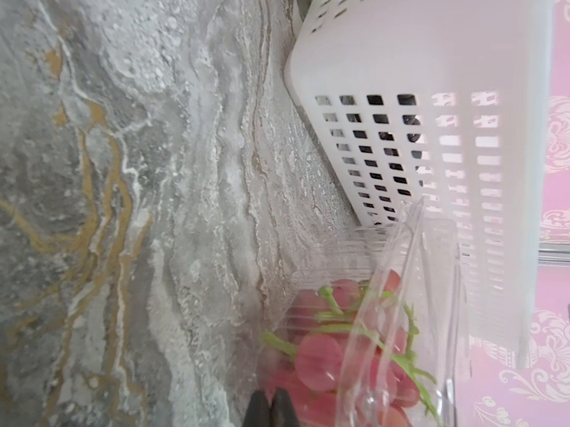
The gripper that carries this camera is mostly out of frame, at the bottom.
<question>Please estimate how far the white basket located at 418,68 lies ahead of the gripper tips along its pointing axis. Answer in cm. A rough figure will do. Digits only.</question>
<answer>8</answer>
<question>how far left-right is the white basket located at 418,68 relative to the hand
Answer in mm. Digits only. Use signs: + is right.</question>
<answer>55</answer>
